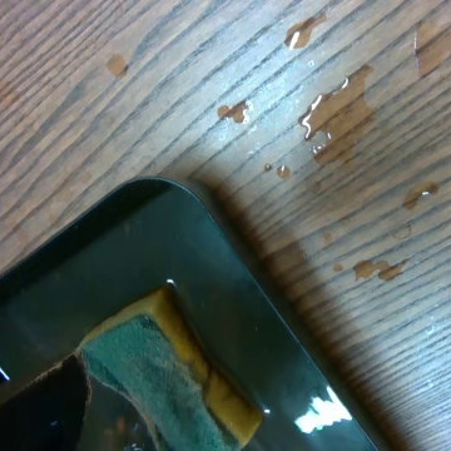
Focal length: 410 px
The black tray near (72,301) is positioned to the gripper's left.
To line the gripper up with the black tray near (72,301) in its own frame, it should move 117 mm to the left and 62 mm down.
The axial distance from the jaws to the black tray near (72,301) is 114 mm.
